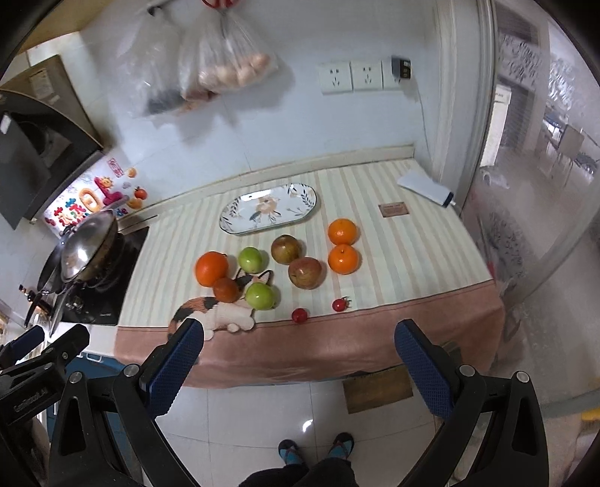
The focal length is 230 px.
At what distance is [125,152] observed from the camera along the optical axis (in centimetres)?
56.9

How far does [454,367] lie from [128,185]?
38.74 inches

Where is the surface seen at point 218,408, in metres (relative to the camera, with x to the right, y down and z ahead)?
(-0.437, 0.849, 1.024)

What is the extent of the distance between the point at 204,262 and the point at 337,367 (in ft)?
1.193

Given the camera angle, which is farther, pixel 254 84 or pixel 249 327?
pixel 254 84

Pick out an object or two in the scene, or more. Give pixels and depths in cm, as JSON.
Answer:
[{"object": "worktop", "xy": [412, 258], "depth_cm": 46.7}, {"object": "oranges", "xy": [343, 259], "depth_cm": 45.6}, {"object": "patterned plate", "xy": [240, 204], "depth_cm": 67.5}, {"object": "tiled floor", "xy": [262, 408], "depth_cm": 99.8}]

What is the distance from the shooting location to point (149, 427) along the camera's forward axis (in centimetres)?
4.3

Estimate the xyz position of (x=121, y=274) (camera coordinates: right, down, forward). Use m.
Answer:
(-0.615, 0.068, 0.636)

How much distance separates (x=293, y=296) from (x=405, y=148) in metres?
0.606

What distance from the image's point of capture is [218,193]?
2.513 ft

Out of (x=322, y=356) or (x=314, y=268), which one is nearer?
(x=322, y=356)

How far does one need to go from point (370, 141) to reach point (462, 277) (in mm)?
494

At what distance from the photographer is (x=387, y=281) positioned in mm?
449

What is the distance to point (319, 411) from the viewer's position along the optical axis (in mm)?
944

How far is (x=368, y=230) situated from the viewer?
0.536m

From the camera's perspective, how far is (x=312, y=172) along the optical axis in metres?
0.722

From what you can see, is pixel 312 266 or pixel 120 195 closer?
pixel 312 266

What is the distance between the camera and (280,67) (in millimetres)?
456
